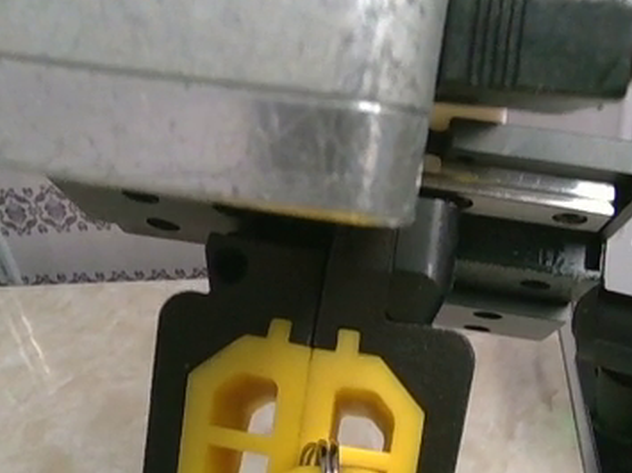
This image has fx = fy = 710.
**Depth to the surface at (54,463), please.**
I'd say 61.4 cm.

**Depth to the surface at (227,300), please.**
I'd say 12.0 cm.

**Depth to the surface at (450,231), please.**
I'd say 12.1 cm.

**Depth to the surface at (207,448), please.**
I'd say 11.9 cm.

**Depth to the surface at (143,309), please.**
I'd say 81.0 cm.

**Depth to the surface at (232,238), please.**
I'd say 12.2 cm.

